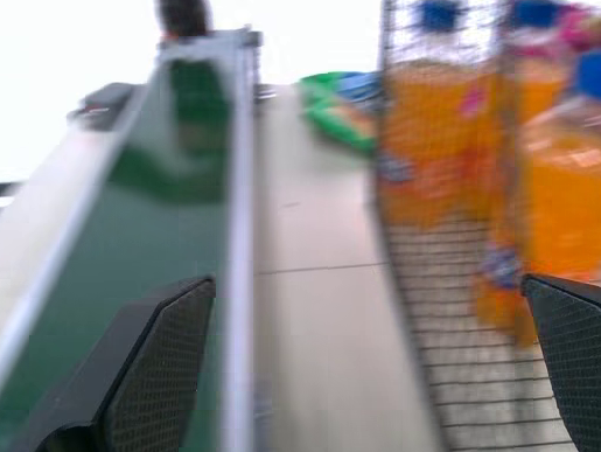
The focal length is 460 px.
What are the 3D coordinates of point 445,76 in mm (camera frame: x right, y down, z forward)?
(93, -96, 295)

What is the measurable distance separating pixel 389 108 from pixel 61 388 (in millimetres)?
283

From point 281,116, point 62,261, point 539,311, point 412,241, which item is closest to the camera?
point 539,311

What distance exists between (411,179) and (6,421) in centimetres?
26.5

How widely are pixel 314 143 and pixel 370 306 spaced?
0.238 m

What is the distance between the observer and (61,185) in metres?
0.441

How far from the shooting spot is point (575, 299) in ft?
0.264

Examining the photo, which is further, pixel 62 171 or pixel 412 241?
pixel 62 171

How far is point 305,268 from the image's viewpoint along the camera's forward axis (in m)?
0.326

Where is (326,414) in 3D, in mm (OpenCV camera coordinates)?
(13, 98, 236)

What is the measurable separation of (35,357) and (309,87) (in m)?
0.427

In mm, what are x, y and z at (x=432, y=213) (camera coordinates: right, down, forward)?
(101, -10, 350)

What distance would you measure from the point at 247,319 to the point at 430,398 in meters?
0.113

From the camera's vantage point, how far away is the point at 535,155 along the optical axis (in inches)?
8.03

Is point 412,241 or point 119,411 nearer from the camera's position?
point 119,411

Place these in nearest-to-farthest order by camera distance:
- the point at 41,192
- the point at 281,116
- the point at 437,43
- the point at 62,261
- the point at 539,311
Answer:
the point at 539,311 → the point at 62,261 → the point at 437,43 → the point at 41,192 → the point at 281,116

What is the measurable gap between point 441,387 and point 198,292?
0.196 metres

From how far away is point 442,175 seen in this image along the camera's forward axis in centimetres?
32.9

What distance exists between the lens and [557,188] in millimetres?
202

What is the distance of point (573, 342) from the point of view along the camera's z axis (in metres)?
0.080

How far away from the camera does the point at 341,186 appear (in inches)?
16.27

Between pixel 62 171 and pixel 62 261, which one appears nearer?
pixel 62 261

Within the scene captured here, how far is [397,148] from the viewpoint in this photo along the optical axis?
1.042 ft
